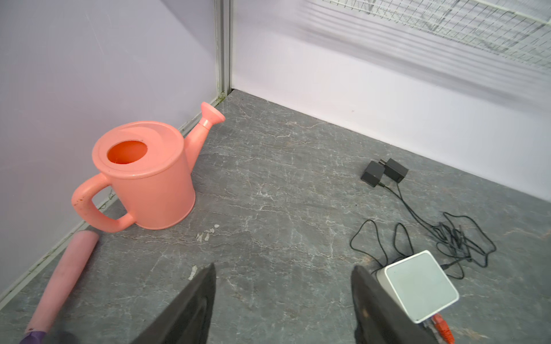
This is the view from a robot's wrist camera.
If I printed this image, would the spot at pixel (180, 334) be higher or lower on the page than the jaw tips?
lower
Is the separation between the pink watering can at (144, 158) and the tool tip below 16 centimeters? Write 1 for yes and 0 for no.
0
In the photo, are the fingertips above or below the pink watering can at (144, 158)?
below
